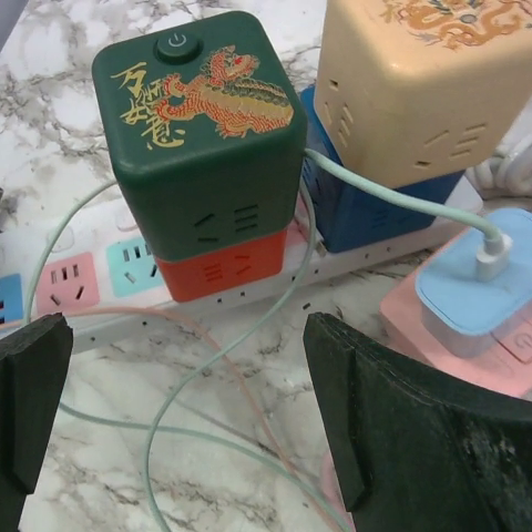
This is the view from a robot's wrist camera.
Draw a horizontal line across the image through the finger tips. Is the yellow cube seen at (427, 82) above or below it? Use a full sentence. The yellow cube seen at (427, 82) appears above the finger tips in the image.
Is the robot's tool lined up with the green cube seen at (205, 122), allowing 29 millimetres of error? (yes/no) No.
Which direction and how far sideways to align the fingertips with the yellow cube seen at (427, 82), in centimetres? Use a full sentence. The lateral move that lines the hand up with the yellow cube seen at (427, 82) is 6.9 centimetres to the right.
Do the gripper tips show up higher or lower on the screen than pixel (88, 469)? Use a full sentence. In the camera image, the gripper tips appear higher than pixel (88, 469).
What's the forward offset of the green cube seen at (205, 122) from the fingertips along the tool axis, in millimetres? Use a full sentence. Measured along the approach axis, the fingertips are short of the green cube seen at (205, 122) by 25 millimetres.
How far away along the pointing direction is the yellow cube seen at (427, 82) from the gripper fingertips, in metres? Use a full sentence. The remaining forward travel before the fingers are even with the yellow cube seen at (427, 82) is 0.036 metres.
